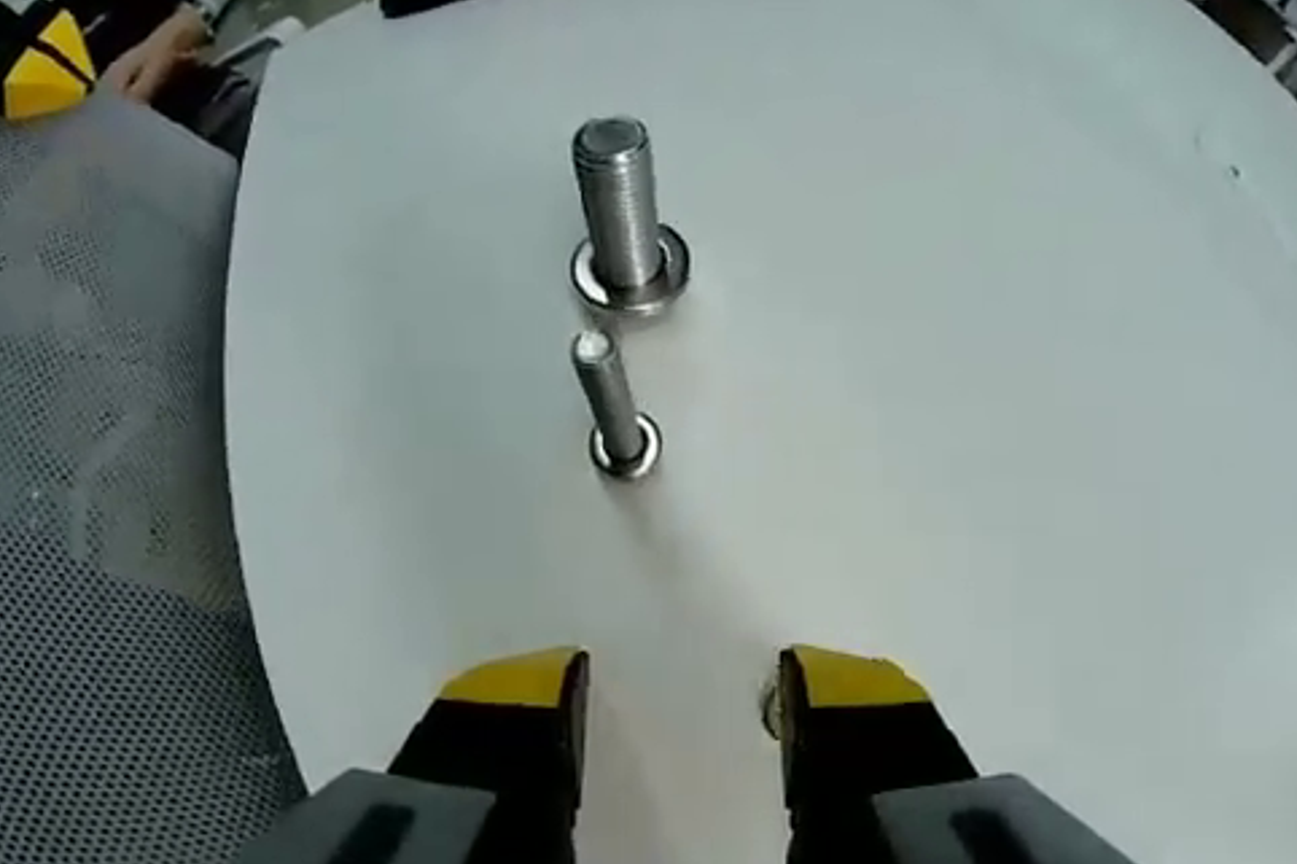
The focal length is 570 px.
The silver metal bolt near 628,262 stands 3 inches high.
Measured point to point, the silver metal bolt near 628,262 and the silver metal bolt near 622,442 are 2 inches apart.
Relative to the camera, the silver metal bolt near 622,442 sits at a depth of 6 inches.
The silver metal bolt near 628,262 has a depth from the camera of 6 inches.
